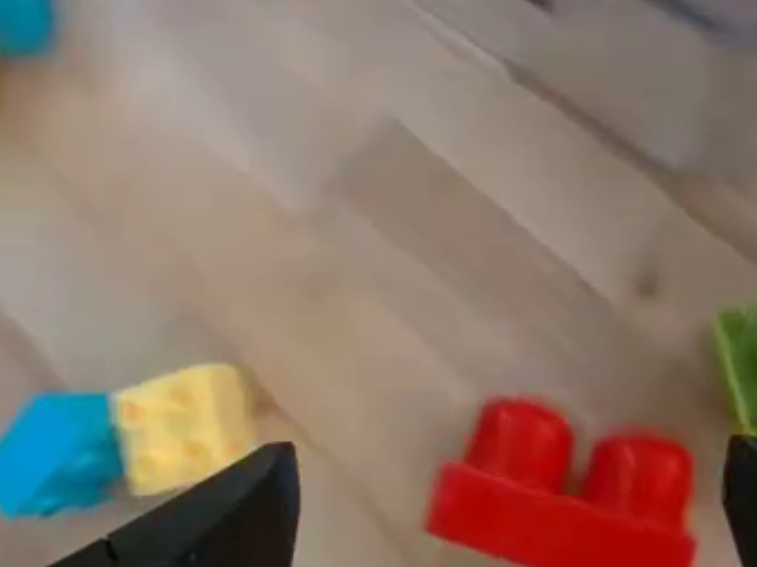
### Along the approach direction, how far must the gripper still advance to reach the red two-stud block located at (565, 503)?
5.3 cm or so.

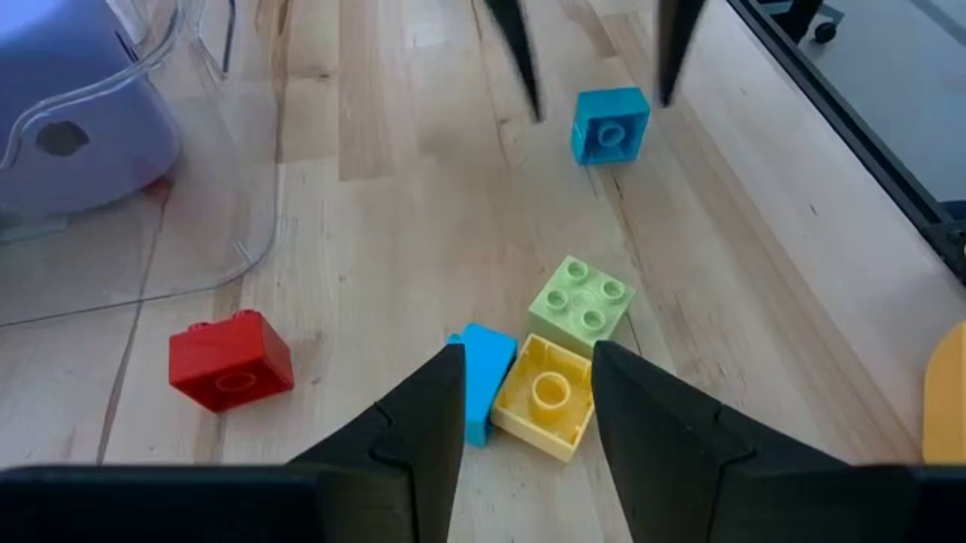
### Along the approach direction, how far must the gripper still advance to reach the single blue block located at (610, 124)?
15.3 cm or so.

